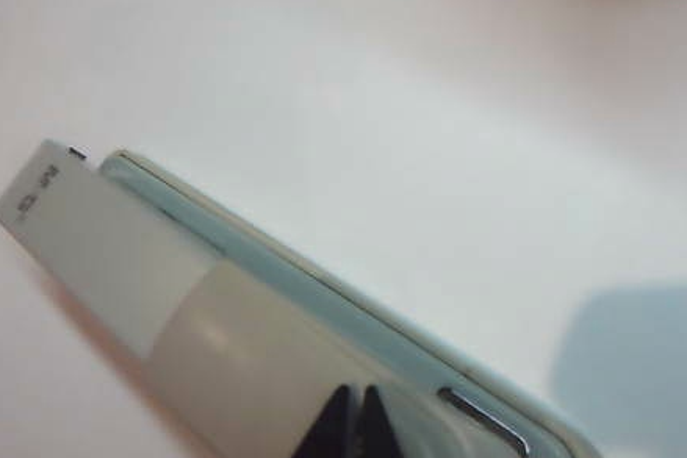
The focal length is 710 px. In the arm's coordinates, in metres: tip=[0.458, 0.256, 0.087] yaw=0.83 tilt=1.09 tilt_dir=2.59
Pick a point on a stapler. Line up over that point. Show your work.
Stapler: at (276, 344)
Where the gripper would land: (396, 420)
Offset right in the picture ~ -0.021 m
Offset up in the picture ~ 0.011 m
Picture right, in the arm's axes = (cos(yaw), sin(yaw)) = (cos(0.83), sin(0.83)) = (0.675, 0.738)
Picture up, in the arm's axes = (-sin(yaw), cos(yaw)) = (-0.738, 0.675)
Move = offset right * picture right + offset up * picture up = -0.021 * (0.675, 0.738) + 0.011 * (-0.738, 0.675) = (-0.022, -0.008) m
Target = tip + move = (0.458, 0.256) + (-0.022, -0.008) = (0.436, 0.248) m
Distance to move = sqrt((-0.022)**2 + (-0.008)**2) = 0.023 m
Lined up before moving (within 0.02 m)? 0.023 >= 0.02, so no
